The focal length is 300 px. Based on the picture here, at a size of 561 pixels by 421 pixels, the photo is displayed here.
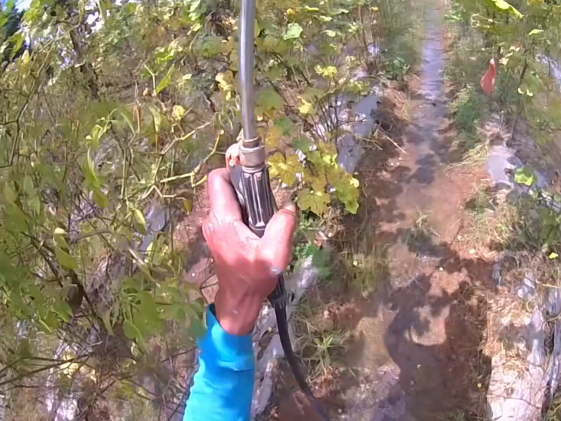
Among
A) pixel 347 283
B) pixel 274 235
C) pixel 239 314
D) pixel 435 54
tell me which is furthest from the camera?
pixel 435 54

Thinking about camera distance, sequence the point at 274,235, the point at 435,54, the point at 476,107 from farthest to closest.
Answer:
the point at 435,54, the point at 476,107, the point at 274,235

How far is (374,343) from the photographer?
4.131 ft

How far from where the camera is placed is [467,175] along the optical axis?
1.70m

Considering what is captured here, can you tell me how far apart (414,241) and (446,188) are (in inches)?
20.55

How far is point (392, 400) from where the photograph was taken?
1031 mm

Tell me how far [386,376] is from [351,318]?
1.108ft

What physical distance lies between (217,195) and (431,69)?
4.10m

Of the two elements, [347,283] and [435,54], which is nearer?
[347,283]

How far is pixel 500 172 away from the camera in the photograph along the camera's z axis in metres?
1.54

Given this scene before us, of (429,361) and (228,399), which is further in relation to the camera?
(429,361)

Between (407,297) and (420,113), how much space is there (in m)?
2.02

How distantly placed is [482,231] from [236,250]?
60.70 inches

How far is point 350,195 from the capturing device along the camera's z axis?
1391mm

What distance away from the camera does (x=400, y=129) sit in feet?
7.92

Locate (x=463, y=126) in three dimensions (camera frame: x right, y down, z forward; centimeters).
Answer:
(143.9, -74.9, 203.8)

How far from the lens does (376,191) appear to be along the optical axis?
74.10 inches

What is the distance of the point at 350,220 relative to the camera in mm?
1617

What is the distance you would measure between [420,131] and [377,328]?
1.86m

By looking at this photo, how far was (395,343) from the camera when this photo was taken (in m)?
1.22

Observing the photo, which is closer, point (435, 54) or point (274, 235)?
point (274, 235)

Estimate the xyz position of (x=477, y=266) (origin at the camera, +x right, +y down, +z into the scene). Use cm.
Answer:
(98.4, 26.5, 124.2)

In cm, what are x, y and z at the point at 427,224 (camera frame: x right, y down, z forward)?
(85.2, 6.9, 158.8)
